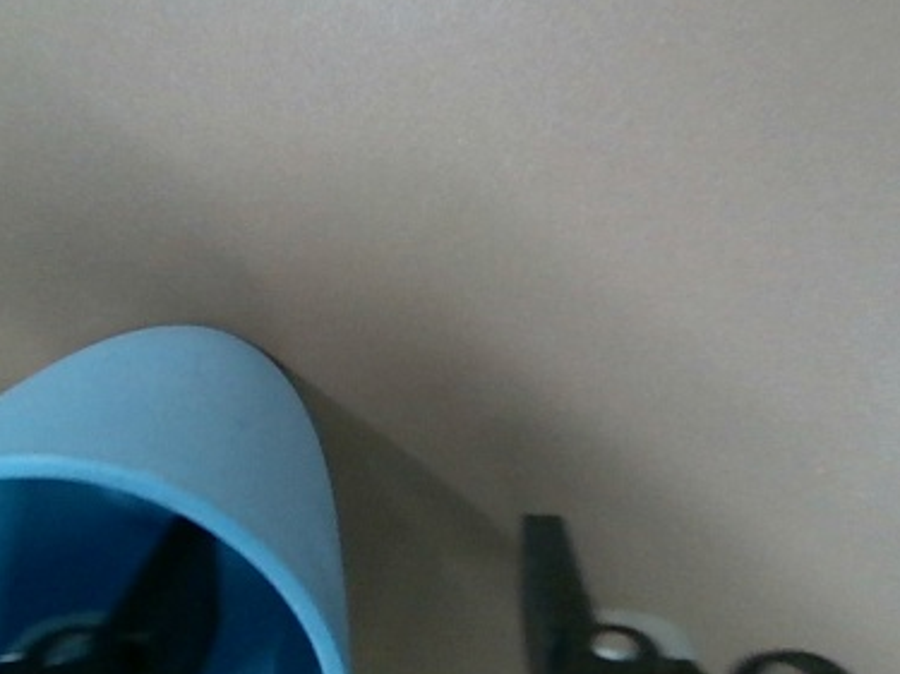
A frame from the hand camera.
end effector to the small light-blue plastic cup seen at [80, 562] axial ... 0.022 m
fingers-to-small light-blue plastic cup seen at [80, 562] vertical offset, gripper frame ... 0.011 m down
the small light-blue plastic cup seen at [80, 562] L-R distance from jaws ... 0.059 m to the left
